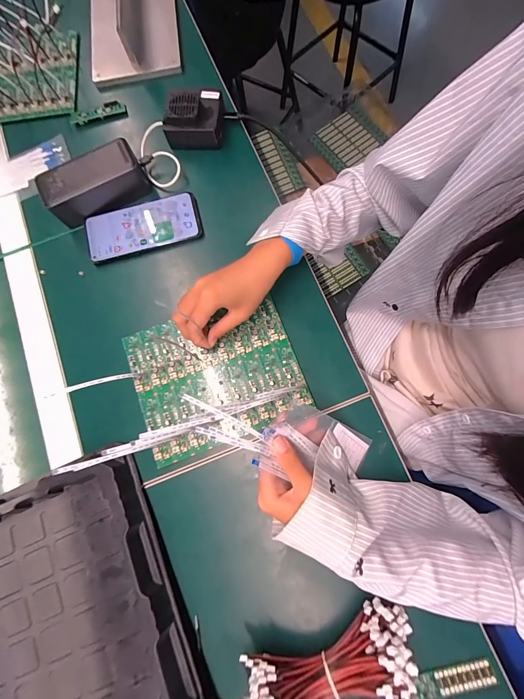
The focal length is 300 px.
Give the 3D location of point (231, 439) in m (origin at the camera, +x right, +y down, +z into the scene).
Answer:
(-0.026, 0.076, 0.255)

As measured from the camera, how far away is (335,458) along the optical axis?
0.309m

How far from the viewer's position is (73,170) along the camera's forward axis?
39.4 cm

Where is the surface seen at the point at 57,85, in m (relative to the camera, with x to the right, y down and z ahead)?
(-0.309, -0.398, 0.458)

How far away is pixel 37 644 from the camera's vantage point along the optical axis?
1.054 feet

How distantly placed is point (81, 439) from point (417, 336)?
0.475 meters

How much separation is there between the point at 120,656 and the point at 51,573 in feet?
0.367

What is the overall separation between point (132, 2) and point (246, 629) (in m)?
0.879

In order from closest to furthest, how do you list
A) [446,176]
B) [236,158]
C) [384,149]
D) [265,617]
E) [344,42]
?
[446,176]
[384,149]
[265,617]
[236,158]
[344,42]

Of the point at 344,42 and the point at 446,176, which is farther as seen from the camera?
the point at 344,42

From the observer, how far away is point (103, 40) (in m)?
0.473

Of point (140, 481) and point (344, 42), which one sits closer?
point (140, 481)

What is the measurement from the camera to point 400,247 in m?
0.333

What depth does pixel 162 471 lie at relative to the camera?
0.357 m

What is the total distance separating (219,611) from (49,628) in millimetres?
180

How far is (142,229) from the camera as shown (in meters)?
0.415

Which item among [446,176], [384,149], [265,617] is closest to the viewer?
[446,176]

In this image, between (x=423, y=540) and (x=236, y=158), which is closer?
(x=423, y=540)

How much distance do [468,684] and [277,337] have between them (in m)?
0.390

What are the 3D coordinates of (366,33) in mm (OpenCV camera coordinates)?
(349, -1055, 1013)

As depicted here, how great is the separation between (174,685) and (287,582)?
13.8cm

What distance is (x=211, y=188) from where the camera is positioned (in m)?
0.441

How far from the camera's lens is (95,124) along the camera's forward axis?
1.526ft
